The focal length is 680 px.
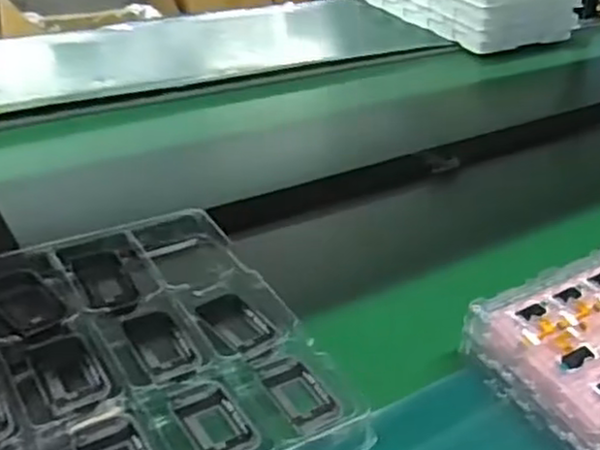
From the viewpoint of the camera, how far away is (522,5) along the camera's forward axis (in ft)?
3.88

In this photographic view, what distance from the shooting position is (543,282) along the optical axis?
0.57 m

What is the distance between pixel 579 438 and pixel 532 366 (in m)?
0.07

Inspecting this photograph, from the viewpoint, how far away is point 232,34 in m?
1.34

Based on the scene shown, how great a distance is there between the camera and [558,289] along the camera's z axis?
0.56 metres

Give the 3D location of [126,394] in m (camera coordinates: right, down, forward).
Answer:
(-0.110, 0.116, 0.495)

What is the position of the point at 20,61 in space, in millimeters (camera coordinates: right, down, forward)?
(-381, -232, 1129)

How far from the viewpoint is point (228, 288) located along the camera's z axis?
609mm

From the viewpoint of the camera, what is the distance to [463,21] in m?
1.22

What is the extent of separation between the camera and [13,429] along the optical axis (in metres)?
0.48

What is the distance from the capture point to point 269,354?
0.53 metres

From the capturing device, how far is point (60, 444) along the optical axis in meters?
0.47

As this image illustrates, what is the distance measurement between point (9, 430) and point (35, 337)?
0.09 m

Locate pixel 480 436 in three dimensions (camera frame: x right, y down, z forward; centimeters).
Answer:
(14.1, 16.5, 50.7)

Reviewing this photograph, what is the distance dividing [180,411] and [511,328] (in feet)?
0.83
